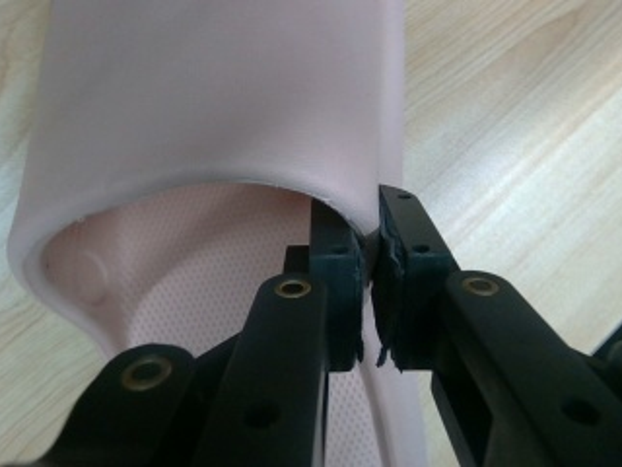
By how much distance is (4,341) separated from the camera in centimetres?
16.3

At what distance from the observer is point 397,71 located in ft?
0.56

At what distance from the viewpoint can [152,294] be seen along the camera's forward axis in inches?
6.50

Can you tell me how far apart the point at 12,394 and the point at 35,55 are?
126 mm

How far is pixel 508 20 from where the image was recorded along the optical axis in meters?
0.18

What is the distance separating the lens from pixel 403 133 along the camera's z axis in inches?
6.83

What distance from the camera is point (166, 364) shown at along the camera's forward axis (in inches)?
2.49

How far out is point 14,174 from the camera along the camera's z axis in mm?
160

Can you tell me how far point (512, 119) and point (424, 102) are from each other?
0.132ft

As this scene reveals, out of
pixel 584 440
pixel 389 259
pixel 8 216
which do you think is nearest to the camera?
pixel 584 440

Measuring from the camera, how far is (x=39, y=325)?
0.16 metres

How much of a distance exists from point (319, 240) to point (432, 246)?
2.4 cm

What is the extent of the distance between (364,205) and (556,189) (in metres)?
0.13

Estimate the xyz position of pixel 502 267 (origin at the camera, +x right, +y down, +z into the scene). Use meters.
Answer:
(0.084, 0.015, 0.181)

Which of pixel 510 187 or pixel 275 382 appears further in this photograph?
pixel 510 187

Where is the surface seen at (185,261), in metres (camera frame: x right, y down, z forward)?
(-0.049, 0.011, 0.167)

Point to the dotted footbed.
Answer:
[201,292]
